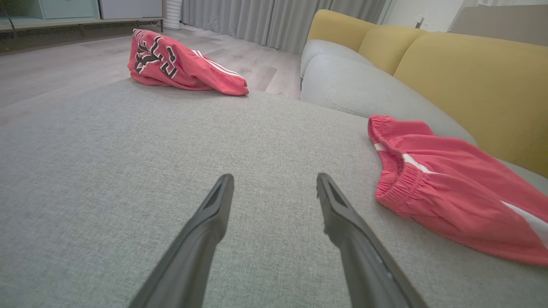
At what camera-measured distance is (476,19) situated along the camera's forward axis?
1.26 m

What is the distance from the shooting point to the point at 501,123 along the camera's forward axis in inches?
25.83

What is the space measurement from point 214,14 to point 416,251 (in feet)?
13.75

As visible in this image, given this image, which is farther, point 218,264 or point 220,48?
point 220,48

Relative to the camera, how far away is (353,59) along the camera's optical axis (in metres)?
1.40

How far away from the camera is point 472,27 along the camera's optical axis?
1.28 metres

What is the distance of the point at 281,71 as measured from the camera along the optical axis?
224.3 centimetres

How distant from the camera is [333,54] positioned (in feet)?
4.83

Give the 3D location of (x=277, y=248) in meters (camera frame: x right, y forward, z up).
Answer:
(0.003, 0.166, -0.068)

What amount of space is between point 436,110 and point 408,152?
750 millimetres

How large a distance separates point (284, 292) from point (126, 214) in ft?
0.44

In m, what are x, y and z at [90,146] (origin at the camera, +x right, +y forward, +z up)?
(-0.187, 0.205, 0.017)

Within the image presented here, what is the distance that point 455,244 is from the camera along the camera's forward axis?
0.20 metres

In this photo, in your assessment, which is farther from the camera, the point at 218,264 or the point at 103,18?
the point at 103,18

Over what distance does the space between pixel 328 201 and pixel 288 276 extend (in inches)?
3.75

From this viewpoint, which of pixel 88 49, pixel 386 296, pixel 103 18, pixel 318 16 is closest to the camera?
pixel 386 296

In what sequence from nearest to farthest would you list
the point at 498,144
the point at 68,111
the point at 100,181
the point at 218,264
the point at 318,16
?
the point at 218,264
the point at 100,181
the point at 68,111
the point at 498,144
the point at 318,16

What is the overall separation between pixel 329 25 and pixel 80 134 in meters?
2.92

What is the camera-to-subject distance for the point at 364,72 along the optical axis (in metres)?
1.05

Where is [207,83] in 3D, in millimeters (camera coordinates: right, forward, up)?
(-110, 344, 132)

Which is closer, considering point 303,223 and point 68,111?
point 303,223

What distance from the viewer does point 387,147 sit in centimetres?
28.3

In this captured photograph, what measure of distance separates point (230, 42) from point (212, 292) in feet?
11.36
